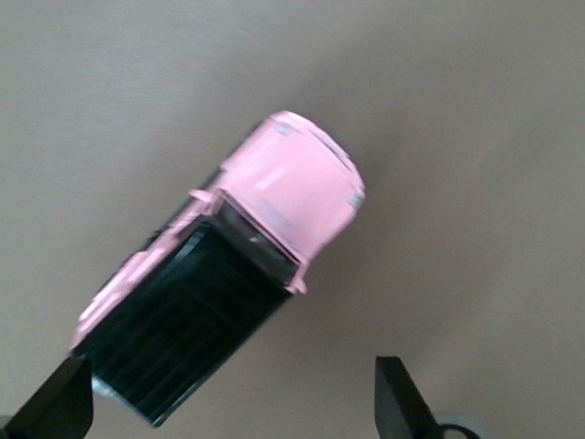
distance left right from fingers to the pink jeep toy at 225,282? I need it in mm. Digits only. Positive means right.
-3

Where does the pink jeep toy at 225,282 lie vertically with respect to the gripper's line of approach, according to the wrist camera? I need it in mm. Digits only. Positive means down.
-27

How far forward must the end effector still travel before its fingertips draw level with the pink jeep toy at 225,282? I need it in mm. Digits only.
7

